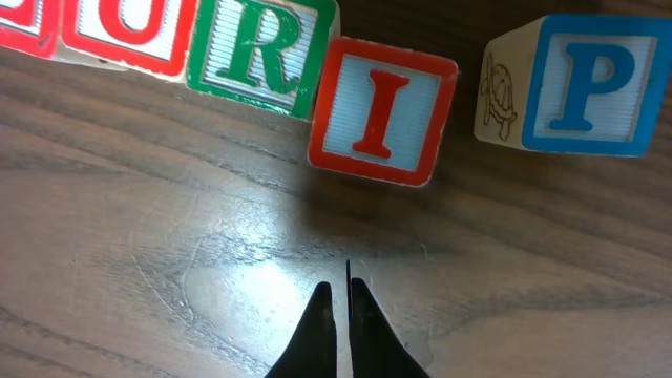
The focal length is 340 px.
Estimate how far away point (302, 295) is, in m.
0.124
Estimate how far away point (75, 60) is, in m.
0.083
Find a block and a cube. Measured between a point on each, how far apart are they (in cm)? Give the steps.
Block: at (389, 84), depth ≈ 7.7 cm
Cube: at (263, 37), depth ≈ 7.6 cm
Gap across the image ≈ 3.0 cm
Depth gap = 7.7 − 7.6 = 0.1 cm
Straight-line distance = √(gap across the image² + depth gap²) = √(3.0² + 0.1²) = 3.0 cm
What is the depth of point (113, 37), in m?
0.077
